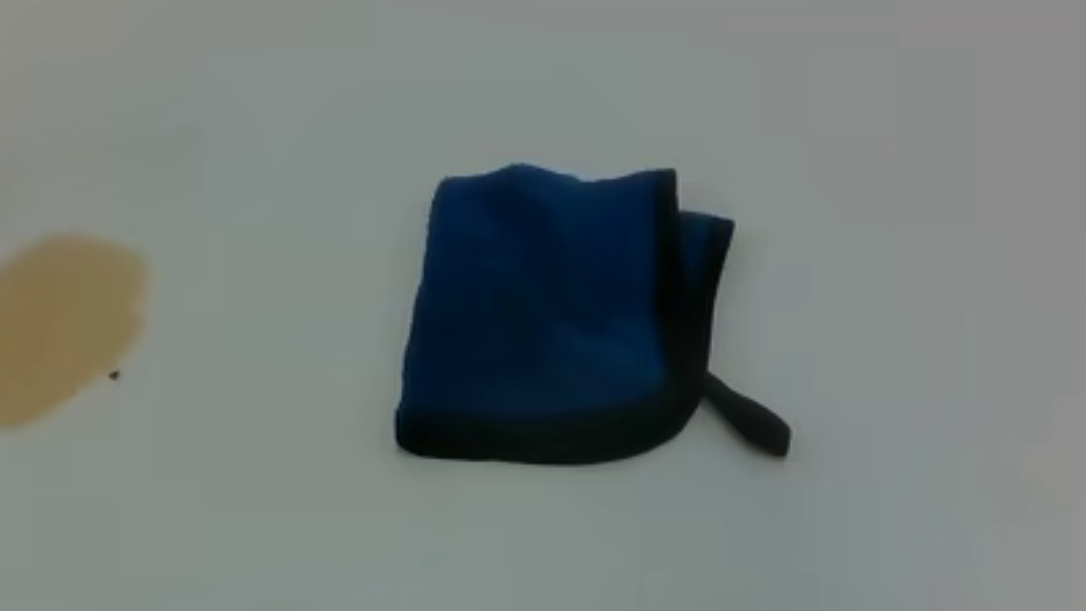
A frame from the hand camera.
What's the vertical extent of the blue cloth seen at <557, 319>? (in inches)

Its top is 0.7 in up.

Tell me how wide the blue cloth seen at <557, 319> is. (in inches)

That'd be about 4.1 in.

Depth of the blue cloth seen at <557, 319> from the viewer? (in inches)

23.2 in from the camera.

